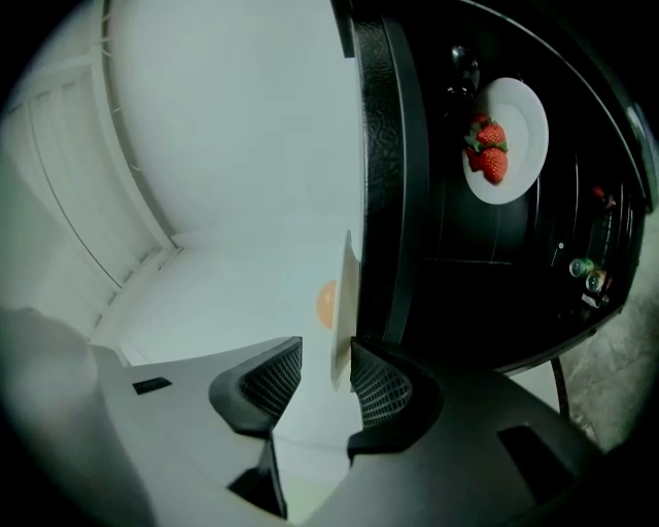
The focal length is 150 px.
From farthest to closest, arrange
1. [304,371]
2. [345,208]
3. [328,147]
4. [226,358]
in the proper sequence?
[345,208] → [328,147] → [304,371] → [226,358]

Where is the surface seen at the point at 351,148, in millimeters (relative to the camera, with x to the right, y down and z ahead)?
(97, -523, 611)

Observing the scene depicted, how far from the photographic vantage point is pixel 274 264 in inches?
32.64

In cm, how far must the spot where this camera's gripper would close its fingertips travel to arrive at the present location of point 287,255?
79.3

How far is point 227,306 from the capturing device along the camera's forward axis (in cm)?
67.3

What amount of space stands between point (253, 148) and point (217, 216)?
0.559 m

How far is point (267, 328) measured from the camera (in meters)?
0.587

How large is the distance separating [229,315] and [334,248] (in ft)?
2.074

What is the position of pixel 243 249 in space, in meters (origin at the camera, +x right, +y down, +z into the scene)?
(-0.584, -0.093, 0.966)

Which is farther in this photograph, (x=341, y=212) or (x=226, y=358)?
(x=341, y=212)

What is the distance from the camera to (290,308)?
644 millimetres

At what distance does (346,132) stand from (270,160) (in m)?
0.392

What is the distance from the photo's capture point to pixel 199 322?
61.7cm

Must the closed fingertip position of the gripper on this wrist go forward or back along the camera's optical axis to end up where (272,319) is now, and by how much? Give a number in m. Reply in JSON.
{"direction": "forward", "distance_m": 0.507}

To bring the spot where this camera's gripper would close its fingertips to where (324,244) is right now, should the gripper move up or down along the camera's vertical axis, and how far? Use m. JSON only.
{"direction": "up", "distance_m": 0.161}

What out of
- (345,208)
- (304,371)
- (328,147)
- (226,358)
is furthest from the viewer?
(345,208)

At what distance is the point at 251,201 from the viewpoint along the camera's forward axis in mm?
837

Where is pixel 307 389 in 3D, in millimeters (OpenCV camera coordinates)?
(-76, 422, 432)

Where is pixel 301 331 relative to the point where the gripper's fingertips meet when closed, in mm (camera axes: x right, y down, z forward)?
(-106, 215, 465)

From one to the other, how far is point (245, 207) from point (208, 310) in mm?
634

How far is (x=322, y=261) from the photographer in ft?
2.602

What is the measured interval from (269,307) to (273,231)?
49.2 centimetres

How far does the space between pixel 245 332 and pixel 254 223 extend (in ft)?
2.194

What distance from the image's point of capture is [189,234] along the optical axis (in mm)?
1023

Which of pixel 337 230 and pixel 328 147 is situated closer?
pixel 328 147

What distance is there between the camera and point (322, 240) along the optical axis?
2.942 ft
